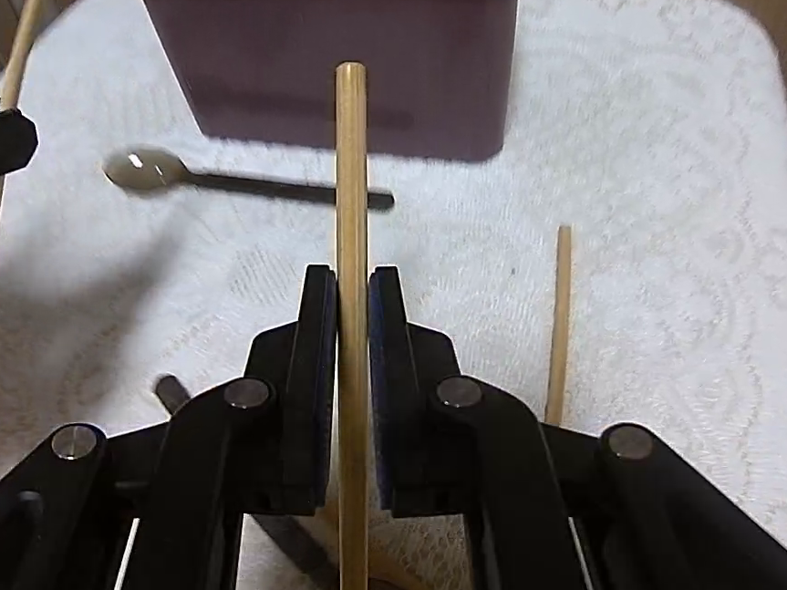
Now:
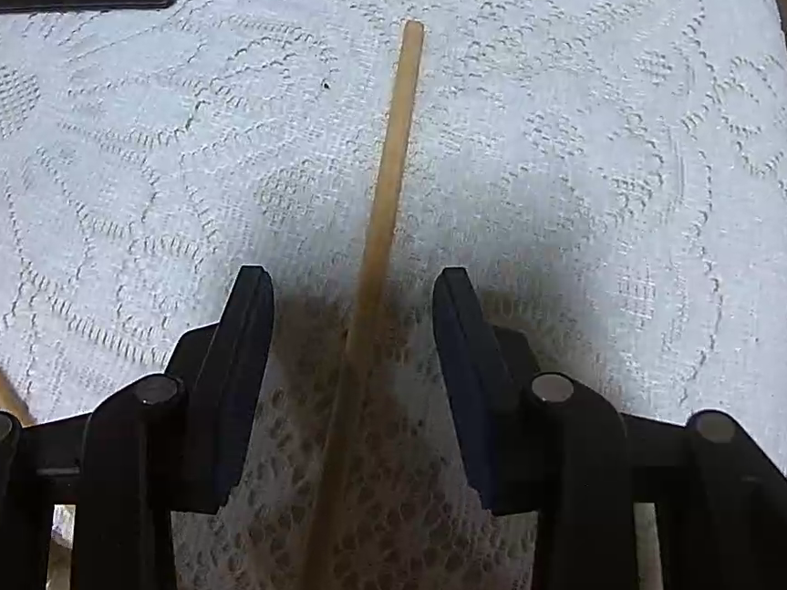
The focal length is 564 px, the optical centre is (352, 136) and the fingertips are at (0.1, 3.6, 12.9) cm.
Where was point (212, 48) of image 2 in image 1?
[430, 244]
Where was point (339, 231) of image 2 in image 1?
[531, 365]
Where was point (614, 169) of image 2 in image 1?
[692, 313]
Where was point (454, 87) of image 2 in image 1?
[592, 269]
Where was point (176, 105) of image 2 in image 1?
[413, 285]
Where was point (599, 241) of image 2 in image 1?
[684, 360]
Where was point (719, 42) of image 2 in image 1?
[760, 217]
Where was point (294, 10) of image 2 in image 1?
[483, 216]
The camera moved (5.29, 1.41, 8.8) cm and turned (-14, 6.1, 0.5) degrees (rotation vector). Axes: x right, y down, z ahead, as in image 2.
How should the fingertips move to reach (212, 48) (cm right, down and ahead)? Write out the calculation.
Same point in image 1: (430, 244)
Lens distortion: small
Corrected for the turn = (430, 244) rotated by (14, -6.1, -0.5) degrees = (369, 104)
Parallax in x = 369 − 212 = 157 px
Pixels from centre = 369 − 352 = 17 px
Depth = (focal length × move right − pixels from centre × move ahead) ÷ parallax = (564 × 5.29 − 17 × 8.8) ÷ 157 = (2983.56 − 149.6) ÷ 157 = 2833.96 ÷ 157 = 18.1 cm
Right of the camera ≈ -4.6 cm
Down from the camera ≈ -2.9 cm
Offset = (right, down, depth) − fingertips = (-4.6, -2.9, 18.1) − (0.1, 3.6, 12.9) = (-4.7, -6.5, 5.2) cm
Would closing now pinch that exact spot? no
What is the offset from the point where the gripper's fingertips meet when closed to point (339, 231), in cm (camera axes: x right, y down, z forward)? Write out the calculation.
Same point in image 1: (531, 365)
Lens distortion: too large to triangulate
Depth by eye ≈ 14.1 cm
Right of the camera = (x − centre x) × depth ÷ focal length = (339 − 352) × 14.1 ÷ 564 = -0.3 cm
Down from the camera = (y − centre y) × depth ÷ focal length = (231 − 136) × 14.1 ÷ 564 = 2.4 cm
Offset = (right, down, depth) − fingertips = (-0.3, 2.4, 14.1) − (0.1, 3.6, 12.9) = (-0.4, -1.2, 1.2) cm
Would closing now pinch that exact spot? maybe
